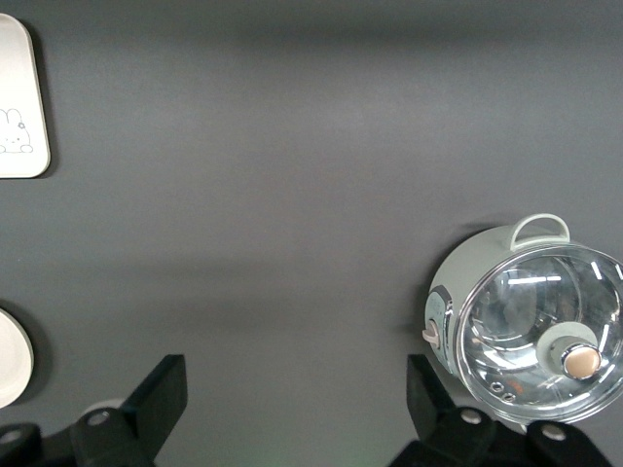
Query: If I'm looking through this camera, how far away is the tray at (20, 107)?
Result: 21.2 in
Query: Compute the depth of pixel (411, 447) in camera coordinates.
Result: 3.4 in
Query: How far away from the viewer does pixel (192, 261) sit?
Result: 23.1 in
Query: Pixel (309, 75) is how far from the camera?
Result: 20.8 in
